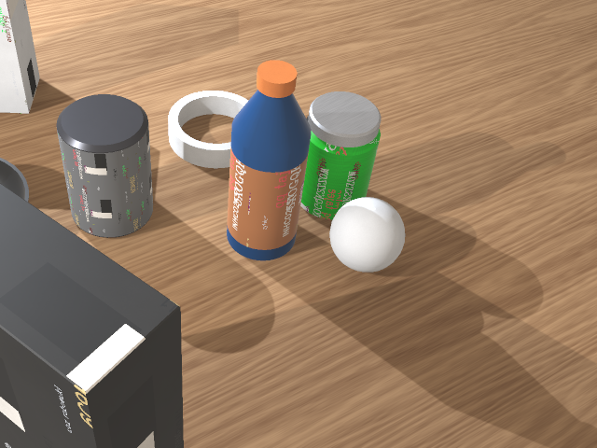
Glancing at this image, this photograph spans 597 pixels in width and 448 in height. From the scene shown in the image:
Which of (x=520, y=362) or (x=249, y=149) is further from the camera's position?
(x=520, y=362)

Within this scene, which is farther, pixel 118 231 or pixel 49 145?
pixel 49 145

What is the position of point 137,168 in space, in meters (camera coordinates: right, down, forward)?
(-0.135, -0.047, 0.627)

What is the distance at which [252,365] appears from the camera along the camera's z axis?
597mm

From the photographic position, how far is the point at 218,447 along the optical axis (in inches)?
21.54

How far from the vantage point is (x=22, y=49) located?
0.743 meters

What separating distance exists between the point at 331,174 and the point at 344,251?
7.4 cm

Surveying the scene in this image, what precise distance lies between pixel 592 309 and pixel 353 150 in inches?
10.27

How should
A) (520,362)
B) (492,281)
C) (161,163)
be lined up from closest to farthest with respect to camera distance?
(520,362)
(492,281)
(161,163)

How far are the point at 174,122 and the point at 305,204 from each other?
0.532 ft

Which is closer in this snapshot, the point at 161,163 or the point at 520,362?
the point at 520,362

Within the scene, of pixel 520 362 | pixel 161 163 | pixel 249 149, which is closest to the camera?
pixel 249 149

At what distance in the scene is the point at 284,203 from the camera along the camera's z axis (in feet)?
2.049

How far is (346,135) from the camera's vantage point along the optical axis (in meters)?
0.637

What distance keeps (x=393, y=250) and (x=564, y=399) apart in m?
0.184

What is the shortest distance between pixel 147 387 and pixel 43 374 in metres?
0.055

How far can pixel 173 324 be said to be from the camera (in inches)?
14.63

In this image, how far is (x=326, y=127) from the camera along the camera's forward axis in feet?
2.102

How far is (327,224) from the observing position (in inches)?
28.03

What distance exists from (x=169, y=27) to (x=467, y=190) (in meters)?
0.416

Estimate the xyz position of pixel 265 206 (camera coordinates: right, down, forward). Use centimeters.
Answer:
(-2.8, -1.4, 62.2)

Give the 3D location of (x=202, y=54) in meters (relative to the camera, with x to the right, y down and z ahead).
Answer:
(-0.113, -0.200, 0.879)

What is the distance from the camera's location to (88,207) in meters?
0.642
